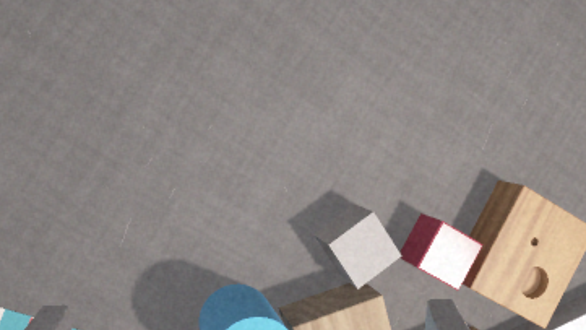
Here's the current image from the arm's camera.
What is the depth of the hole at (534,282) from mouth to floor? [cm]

0.8 cm

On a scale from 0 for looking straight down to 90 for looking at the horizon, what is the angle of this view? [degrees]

14 deg

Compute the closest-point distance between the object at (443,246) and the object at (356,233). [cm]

1.2 cm

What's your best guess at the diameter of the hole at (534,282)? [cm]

2.0 cm

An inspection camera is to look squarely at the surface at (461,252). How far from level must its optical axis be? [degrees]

90 deg

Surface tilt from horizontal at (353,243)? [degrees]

0 deg

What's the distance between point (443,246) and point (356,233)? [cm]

5.4 cm

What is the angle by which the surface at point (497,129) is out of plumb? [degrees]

90 deg

